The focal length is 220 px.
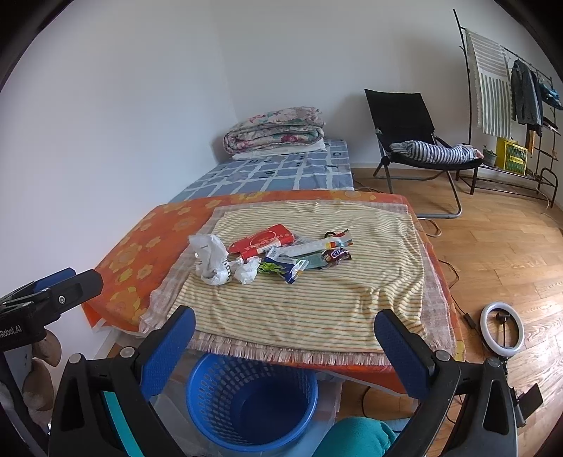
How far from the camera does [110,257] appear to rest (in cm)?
70.1

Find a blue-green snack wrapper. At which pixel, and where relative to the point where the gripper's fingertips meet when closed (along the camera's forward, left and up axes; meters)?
(282,269), offset (0.318, 0.003, -0.015)

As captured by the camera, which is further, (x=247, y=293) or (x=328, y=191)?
(x=328, y=191)

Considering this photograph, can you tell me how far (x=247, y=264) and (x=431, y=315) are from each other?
38.5cm

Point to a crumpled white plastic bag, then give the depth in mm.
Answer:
(209, 258), 447 mm

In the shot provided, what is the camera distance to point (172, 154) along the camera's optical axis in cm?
111.5

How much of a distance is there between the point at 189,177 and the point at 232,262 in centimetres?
108.5

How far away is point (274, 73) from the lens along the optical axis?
4.956ft

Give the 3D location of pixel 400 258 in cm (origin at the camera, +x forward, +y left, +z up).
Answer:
(44.5, -27.0, -3.1)

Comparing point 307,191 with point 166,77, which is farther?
point 166,77

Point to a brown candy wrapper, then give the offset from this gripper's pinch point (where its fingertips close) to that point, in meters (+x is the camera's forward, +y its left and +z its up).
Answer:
(336,254), offset (0.322, -0.112, 0.016)

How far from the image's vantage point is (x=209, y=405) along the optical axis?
35.7 centimetres

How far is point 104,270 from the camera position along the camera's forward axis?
62.8 centimetres

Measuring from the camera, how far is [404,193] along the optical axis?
1.369 meters

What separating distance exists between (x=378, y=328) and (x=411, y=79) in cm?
214.7

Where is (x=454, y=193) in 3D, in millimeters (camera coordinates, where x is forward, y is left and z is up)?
(1084, -1146, 344)

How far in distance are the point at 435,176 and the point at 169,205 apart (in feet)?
6.448

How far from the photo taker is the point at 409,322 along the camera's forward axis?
30.4cm

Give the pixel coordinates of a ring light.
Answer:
(501, 329)

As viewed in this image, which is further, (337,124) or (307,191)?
(337,124)

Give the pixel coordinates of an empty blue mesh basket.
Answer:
(252, 401)

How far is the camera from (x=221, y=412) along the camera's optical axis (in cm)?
38.3

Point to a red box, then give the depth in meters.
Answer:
(262, 240), 0.525 meters
